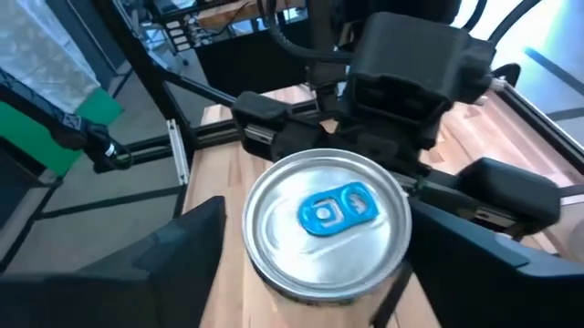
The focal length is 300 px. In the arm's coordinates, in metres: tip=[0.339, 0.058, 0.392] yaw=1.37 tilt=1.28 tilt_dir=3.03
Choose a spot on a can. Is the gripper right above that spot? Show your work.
Can: pixel (327, 217)
Spot straight below the gripper: (318, 214)
Error right in the picture: about 0.005 m
Error up in the picture: about -0.012 m
Picture right, in the arm's axes = (cos(yaw), sin(yaw)) = (cos(1.37), sin(1.37)) = (0.199, 0.980)
Picture up, in the arm's axes = (-sin(yaw), cos(yaw)) = (-0.980, 0.199)
Move = error right * picture right + error up * picture up = 0.005 * (0.199, 0.980) + (-0.012) * (-0.980, 0.199) = (0.013, 0.003) m
Goal = tip + move = (0.339, 0.058) + (0.013, 0.003) = (0.352, 0.061) m
Distance to move = sqrt(0.013^2 + 0.003^2) = 0.013 m
Lined up (within 0.02 m)? 0.013 < 0.02, so yes
